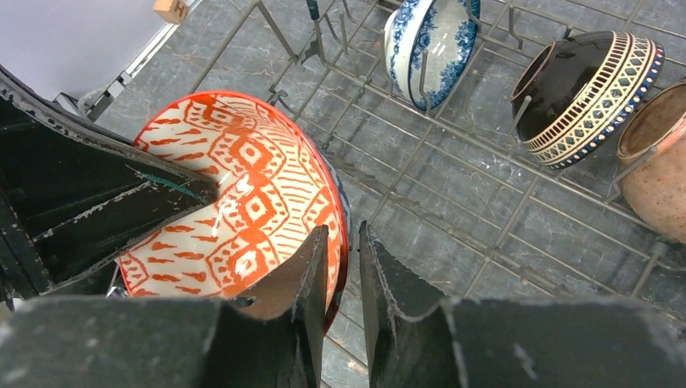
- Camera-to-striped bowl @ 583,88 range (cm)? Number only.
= 24.3
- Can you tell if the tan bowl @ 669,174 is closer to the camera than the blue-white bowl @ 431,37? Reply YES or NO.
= YES
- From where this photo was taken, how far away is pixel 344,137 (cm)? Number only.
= 42.4
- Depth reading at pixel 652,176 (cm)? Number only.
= 24.5
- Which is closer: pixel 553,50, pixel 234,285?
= pixel 234,285
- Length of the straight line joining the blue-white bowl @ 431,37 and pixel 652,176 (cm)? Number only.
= 22.3
